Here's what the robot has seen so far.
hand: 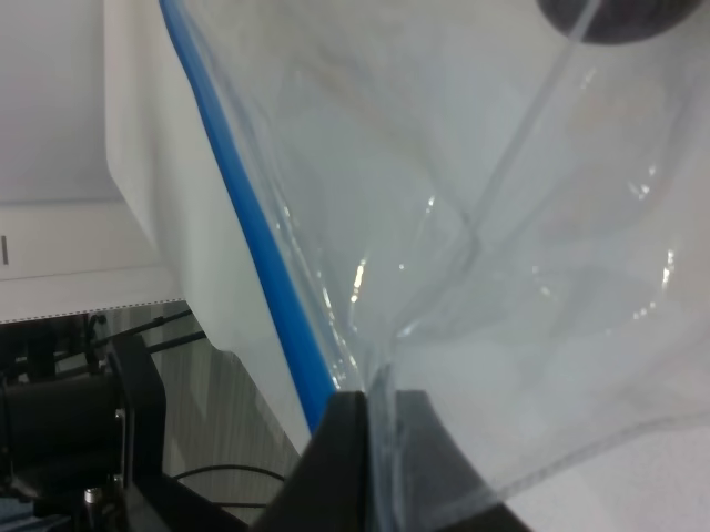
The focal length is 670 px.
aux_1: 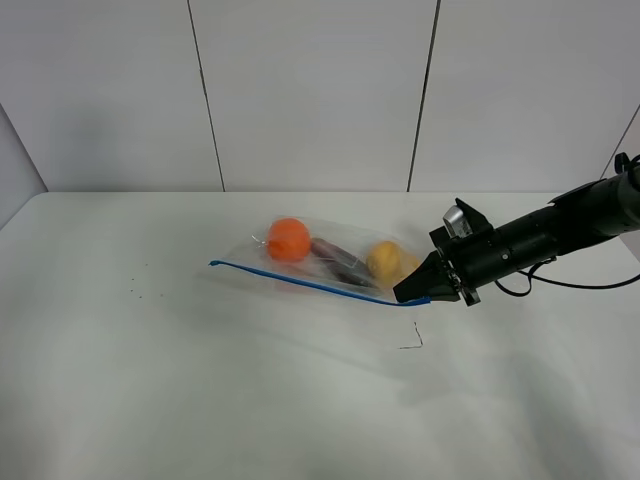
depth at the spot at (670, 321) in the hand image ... 8.2 in
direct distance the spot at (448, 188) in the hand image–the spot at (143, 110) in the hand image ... 18.5 in
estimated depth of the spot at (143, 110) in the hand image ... 26.2 in
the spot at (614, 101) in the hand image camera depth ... 8.6 in
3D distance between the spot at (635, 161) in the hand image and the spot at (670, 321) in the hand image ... 2.0 in
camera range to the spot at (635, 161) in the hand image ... 8.4 in
